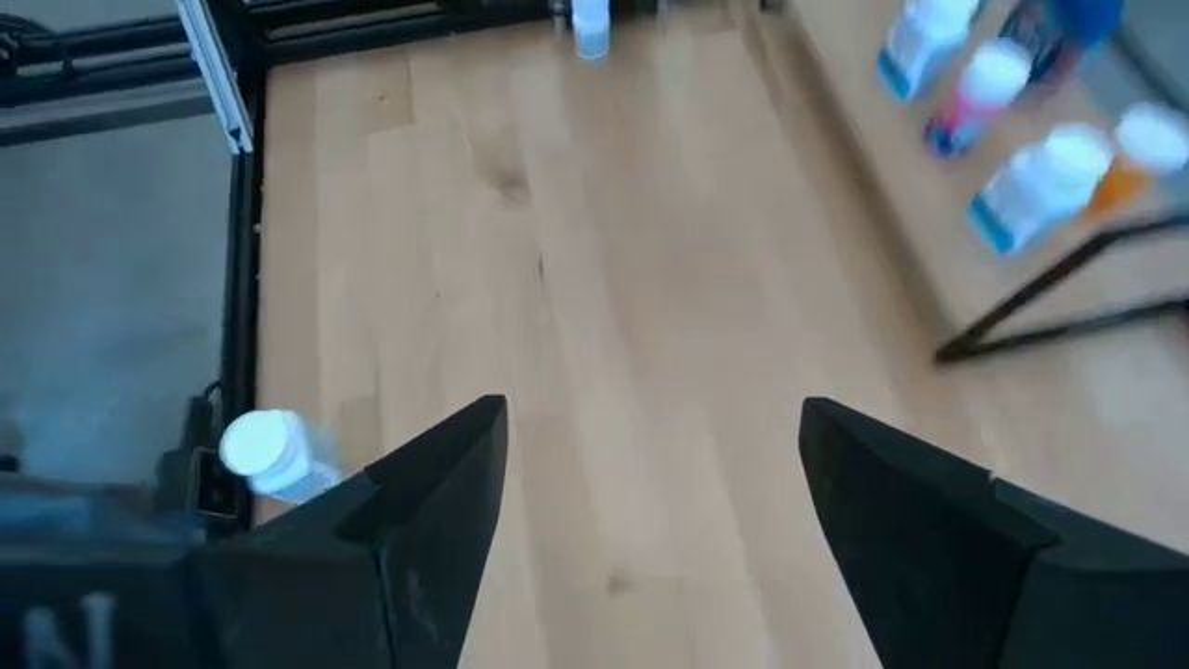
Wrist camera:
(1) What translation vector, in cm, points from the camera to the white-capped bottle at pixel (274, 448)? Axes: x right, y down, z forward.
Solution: (-19.0, 6.9, 35.6)
